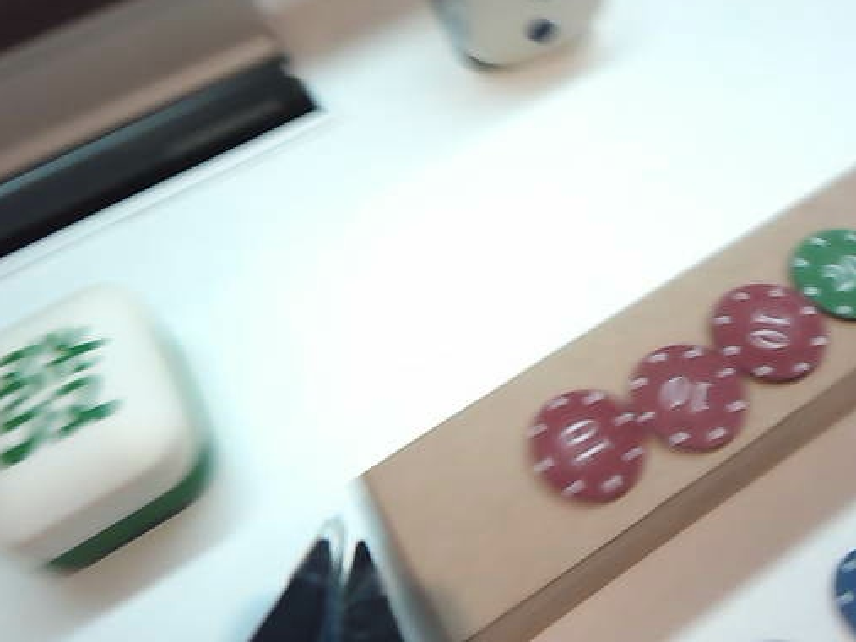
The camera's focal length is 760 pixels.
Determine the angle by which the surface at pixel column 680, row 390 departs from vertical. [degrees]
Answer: Approx. 89°.
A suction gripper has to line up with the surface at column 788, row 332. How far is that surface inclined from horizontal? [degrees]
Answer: Approx. 0°.
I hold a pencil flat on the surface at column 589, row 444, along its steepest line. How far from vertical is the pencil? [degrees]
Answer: Approx. 90°.
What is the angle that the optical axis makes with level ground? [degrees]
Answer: Approx. 60°.
